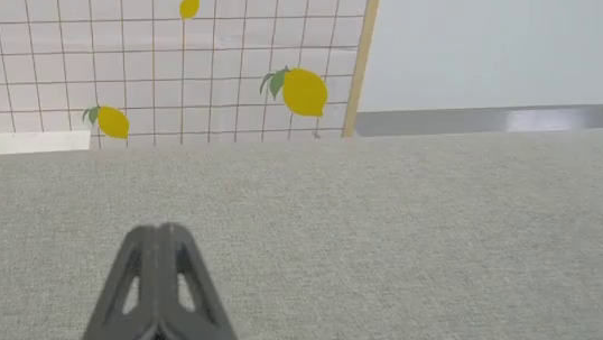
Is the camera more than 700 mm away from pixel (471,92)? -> yes
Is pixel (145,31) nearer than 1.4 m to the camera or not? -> yes
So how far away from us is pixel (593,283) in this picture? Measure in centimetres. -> 35.6 cm
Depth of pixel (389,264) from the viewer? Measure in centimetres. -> 34.3 cm
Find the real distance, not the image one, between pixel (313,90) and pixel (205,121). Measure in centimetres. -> 19.3 cm
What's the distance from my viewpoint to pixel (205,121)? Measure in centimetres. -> 98.6 cm
